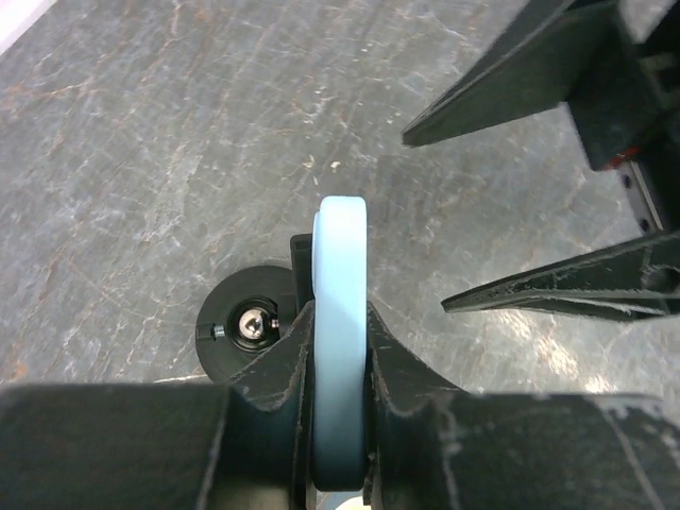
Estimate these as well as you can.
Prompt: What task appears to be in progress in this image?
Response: Placing a slim object on, or removing it from, a black stand.

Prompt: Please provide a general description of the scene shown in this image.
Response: A slim, pale blue object with rounded edges is positioned upright between dark gripper fingers at the bottom of the view. Behind it is a round black base with a shiny metal fitting, resting on a grey, marbled surface. Additional black, pointed mechanical parts extend into the view from the right.

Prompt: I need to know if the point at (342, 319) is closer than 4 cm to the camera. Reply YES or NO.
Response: NO.

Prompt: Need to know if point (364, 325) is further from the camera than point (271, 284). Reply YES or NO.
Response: NO.

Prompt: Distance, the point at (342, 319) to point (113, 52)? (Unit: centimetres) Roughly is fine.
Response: From the point at (342, 319) to point (113, 52) it is 46 cm.

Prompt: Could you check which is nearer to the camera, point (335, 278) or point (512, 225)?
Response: Comparing point (335, 278) and point (512, 225), the smaller distance from the camera belongs to point (335, 278).

